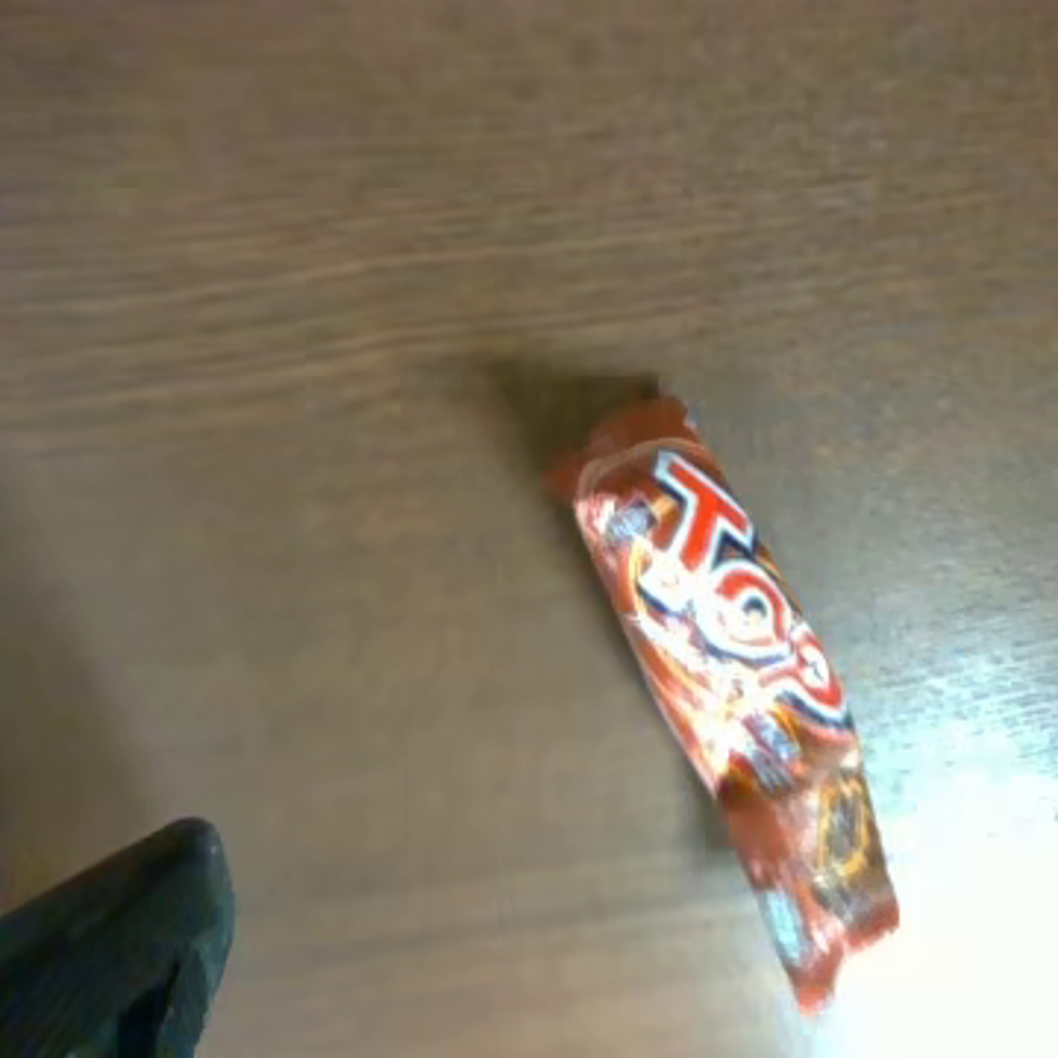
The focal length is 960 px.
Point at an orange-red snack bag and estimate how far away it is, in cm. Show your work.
Location: (736, 671)
Endpoints: (673, 730), (825, 658)
Apparent size = sqrt((825 - 673)^2 + (730 - 658)^2) = 168 px
True size: about 4.4 cm
Depth = focal length * true size / apparent size = 960 * 4.4 / 168 = 25.1 cm
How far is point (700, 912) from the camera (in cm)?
28.3
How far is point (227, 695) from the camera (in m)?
0.245
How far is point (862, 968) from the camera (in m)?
0.296
